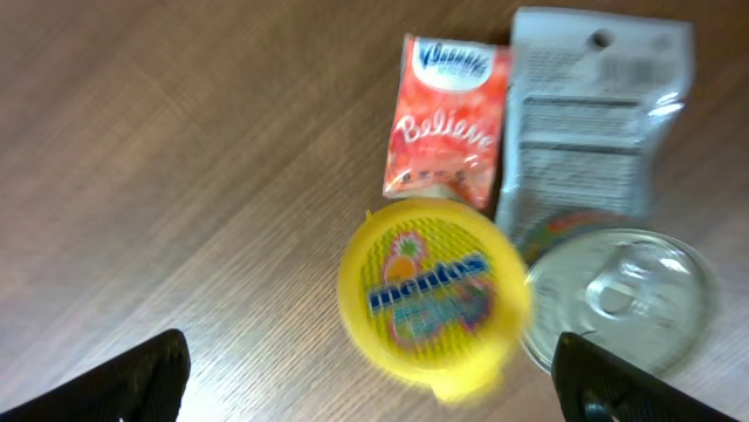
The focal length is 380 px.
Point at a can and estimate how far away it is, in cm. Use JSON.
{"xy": [620, 283], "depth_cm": 15.6}
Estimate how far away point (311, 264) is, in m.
0.209
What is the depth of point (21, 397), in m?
0.224
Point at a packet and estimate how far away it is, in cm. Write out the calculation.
Location: (442, 150)
Opposite edges: (395, 114), (500, 130)
Span in pixels = √((500 - 395)² + (130 - 114)²) = 106 px
True span ≈ 4.7 cm
Distance from the camera = focal length · true span / span in pixels = 380 · 4.7 / 106 = 16.8 cm
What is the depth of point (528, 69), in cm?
18.2
